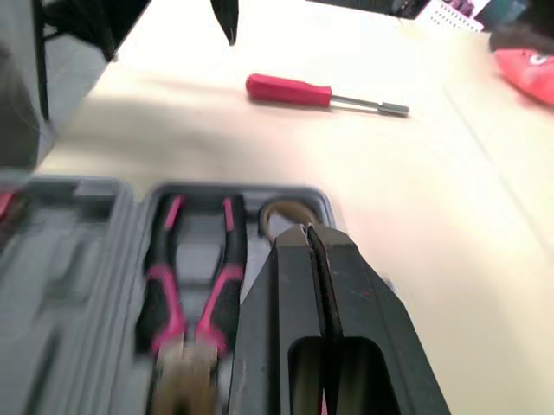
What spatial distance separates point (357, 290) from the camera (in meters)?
0.065

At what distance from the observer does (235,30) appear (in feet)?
0.744

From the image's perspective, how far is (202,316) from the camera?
0.552 feet

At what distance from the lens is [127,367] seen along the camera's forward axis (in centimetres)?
15.3

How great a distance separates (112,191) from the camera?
0.681 ft

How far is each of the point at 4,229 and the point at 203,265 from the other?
0.116 m

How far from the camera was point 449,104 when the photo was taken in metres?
0.402

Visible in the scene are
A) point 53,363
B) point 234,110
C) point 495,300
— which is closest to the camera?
point 53,363

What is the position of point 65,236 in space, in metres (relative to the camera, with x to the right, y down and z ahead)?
(-0.127, 0.018, 0.198)

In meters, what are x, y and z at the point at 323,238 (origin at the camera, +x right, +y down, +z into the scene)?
(0.010, 0.007, 0.079)

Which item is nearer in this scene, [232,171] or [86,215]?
[86,215]

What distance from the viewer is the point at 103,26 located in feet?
0.649

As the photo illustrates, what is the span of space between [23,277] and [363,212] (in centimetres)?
21.7

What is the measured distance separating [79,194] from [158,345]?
11.2 cm

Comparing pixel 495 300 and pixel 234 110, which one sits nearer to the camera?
pixel 495 300

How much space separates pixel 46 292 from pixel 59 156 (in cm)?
11.8

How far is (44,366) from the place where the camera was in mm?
147

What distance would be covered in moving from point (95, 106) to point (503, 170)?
387 millimetres

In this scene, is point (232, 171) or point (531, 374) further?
point (232, 171)

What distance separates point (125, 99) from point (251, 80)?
118mm

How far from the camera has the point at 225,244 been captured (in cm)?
20.2

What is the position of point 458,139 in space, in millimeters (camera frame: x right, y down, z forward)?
(187, -70, 352)

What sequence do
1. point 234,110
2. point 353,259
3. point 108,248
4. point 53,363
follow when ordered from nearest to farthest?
point 353,259 → point 53,363 → point 108,248 → point 234,110
